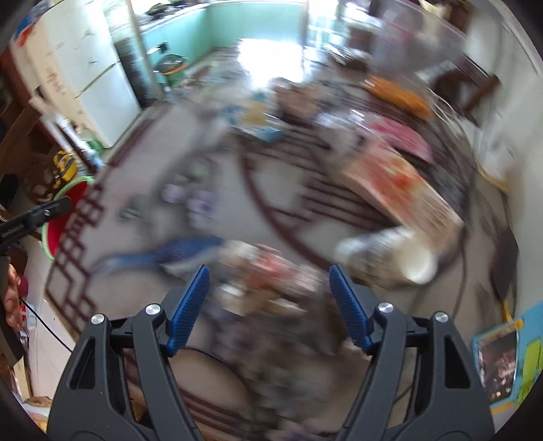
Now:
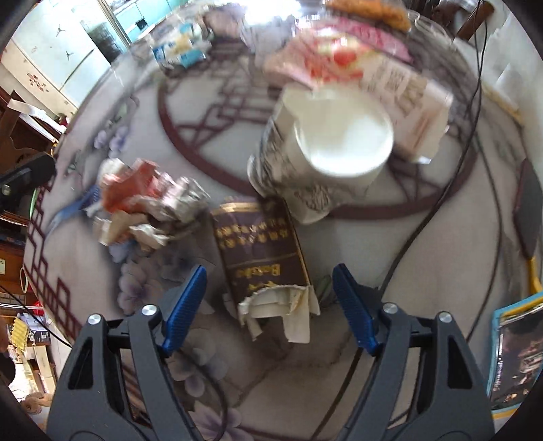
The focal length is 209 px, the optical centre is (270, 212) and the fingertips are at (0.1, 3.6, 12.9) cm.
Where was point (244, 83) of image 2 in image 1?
[323, 179]
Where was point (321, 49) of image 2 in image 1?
[388, 171]
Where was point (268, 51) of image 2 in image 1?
[342, 153]
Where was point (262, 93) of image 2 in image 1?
[340, 193]
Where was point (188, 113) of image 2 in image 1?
[279, 198]
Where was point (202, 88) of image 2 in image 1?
[286, 173]
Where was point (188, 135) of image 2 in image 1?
[284, 220]
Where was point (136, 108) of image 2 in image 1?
[218, 174]
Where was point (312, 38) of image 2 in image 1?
[379, 156]
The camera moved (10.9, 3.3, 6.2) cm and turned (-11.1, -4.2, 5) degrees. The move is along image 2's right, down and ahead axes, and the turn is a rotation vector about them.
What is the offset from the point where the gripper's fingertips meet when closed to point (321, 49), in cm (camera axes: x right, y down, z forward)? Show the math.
Match in image 1: (388, 171)
Lens distortion: too large to triangulate
Depth by eye ≈ 13.5 cm
Right of the camera ≈ 4.4 cm
Down from the camera ≈ -14.1 cm
Offset = (right, down, depth) - fingertips = (4.4, -14.1, 13.5) - (0.1, 3.6, 12.9) = (4.3, -17.7, 0.6) cm
Would the fingertips close on that exact spot? no
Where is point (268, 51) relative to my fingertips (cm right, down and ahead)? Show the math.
Match in image 1: (342, 153)
Lens distortion: too large to triangulate
Depth by eye ≈ 17.2 cm
Right of the camera ≈ -0.2 cm
Down from the camera ≈ -17.0 cm
Offset = (right, down, depth) - fingertips = (-0.2, -17.0, 17.2) - (0.1, 3.6, 12.9) = (-0.3, -20.6, 4.3) cm
Would the fingertips close on that exact spot? no
